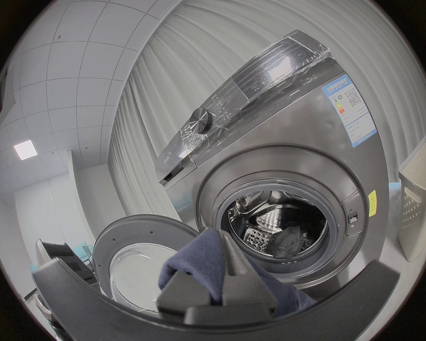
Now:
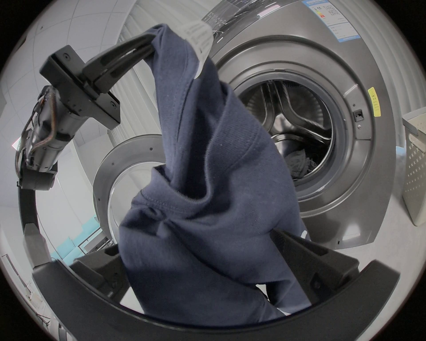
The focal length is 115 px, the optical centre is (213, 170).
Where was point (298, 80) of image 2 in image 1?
[299, 193]
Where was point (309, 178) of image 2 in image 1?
[302, 257]
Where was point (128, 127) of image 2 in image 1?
[129, 166]
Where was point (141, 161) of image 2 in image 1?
[142, 242]
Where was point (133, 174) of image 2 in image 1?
[134, 253]
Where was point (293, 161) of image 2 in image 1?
[288, 243]
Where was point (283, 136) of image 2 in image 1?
[281, 206]
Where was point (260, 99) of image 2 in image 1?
hidden
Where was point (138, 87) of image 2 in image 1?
[141, 131]
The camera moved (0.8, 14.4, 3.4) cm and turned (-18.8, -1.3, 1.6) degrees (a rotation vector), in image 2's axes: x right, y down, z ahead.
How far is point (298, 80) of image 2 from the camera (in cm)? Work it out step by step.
Match in image 1: (299, 193)
Lens distortion: too large to triangulate
Depth by eye: about 14.8 cm
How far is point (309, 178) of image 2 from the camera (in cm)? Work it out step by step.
Match in image 1: (302, 257)
Lens distortion: too large to triangulate
Depth by eye: about 26.9 cm
